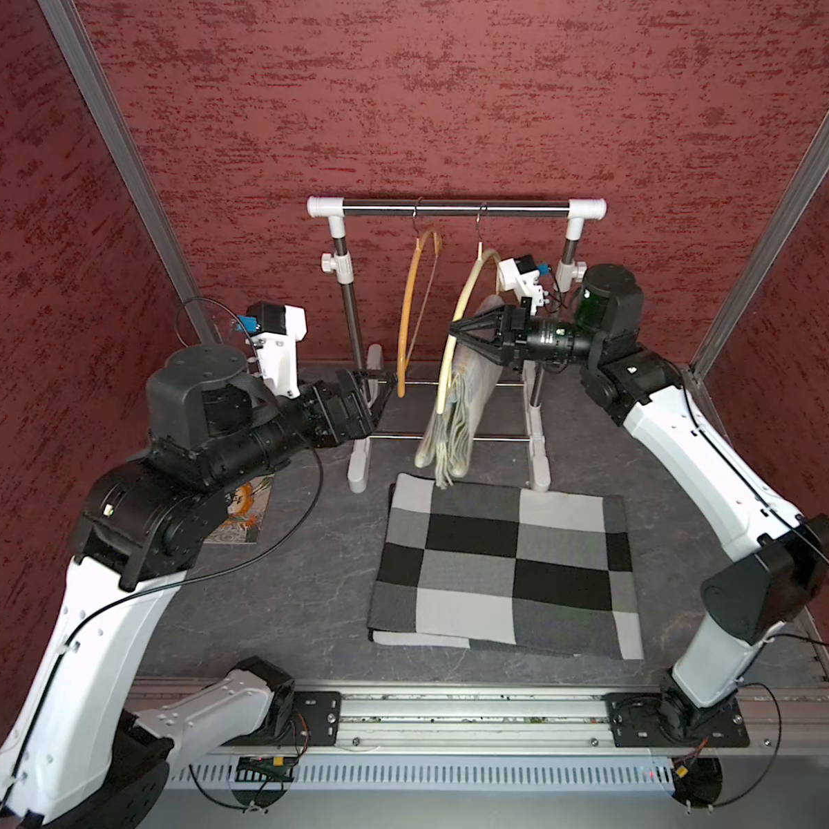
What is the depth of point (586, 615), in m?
0.85
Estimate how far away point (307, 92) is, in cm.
79.6
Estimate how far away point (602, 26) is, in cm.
73.5
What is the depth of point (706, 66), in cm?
77.2
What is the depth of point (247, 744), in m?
0.73
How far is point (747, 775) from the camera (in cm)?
71.7
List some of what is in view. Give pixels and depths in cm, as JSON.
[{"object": "grey black checkered scarf", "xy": [546, 570], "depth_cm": 89.8}]
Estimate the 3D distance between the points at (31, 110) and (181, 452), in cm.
65.0
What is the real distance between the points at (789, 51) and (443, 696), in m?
1.13
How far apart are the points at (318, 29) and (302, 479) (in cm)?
77.1
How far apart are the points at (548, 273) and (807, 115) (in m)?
0.58
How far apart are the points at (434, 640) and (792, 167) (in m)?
1.04
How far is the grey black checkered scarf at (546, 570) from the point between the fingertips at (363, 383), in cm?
54.1
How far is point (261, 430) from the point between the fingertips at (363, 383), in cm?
15.0
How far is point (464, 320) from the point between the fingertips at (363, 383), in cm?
17.5
